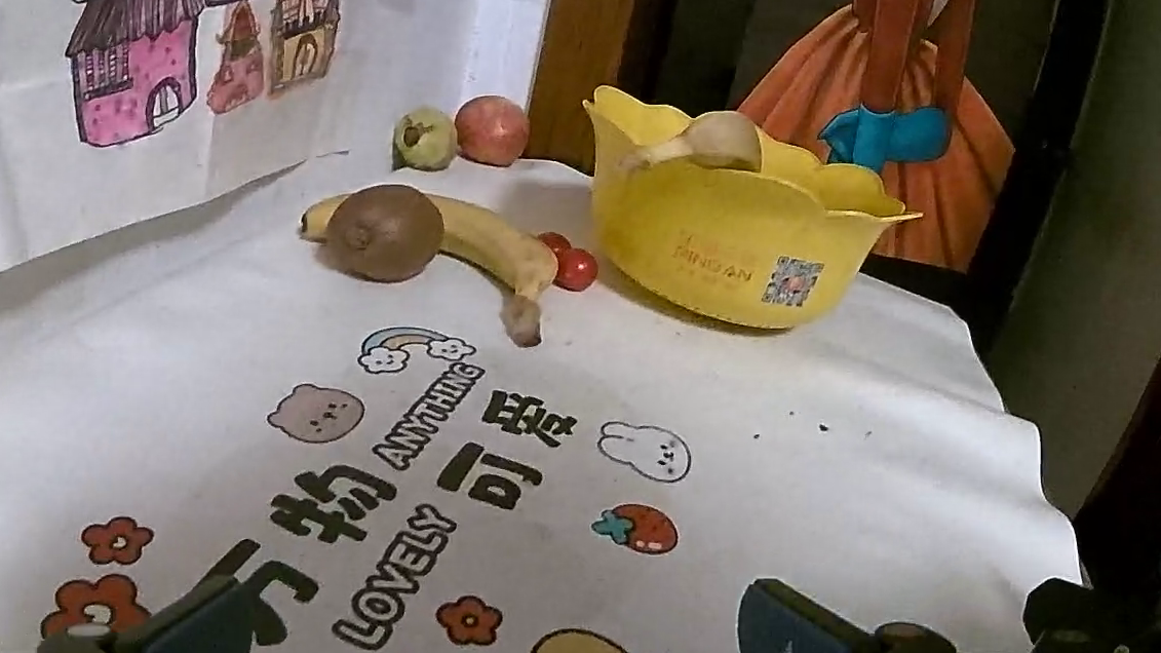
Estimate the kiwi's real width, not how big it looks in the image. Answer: 5.8 centimetres
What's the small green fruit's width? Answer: 5.1 centimetres
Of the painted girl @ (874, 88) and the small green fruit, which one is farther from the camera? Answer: The painted girl
